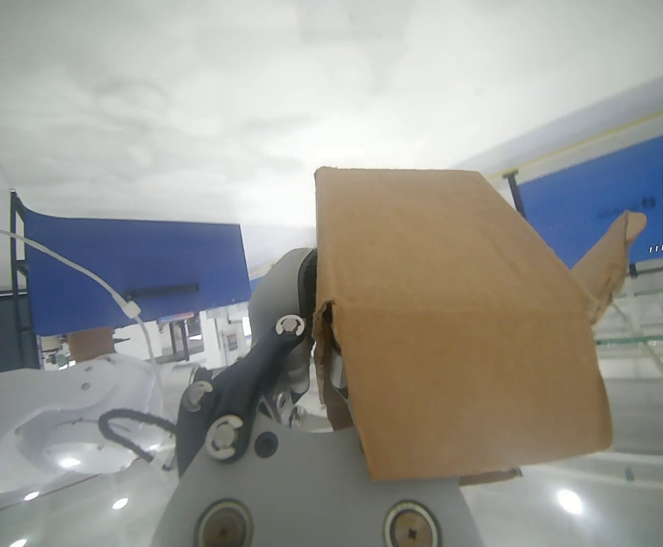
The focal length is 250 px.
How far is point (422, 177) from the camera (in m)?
0.123
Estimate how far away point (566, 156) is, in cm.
207.7
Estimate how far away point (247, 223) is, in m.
0.575
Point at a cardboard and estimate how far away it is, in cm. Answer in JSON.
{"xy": [459, 325], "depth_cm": 6.6}
